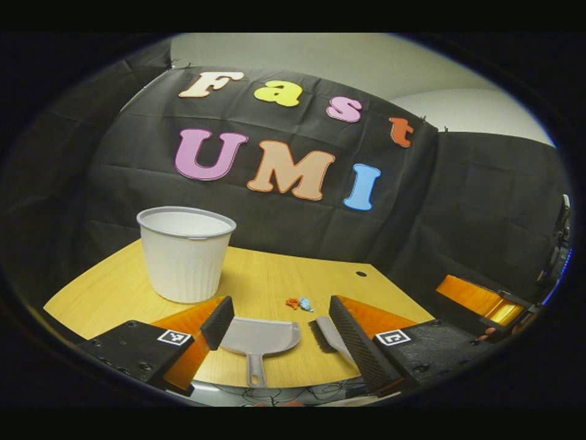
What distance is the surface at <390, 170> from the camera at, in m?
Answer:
around 0.809 m
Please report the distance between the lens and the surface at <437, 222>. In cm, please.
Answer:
around 66.8 cm
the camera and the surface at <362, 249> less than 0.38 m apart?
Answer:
no
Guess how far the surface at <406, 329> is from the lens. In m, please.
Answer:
around 0.067 m
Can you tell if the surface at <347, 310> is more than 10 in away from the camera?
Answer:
no
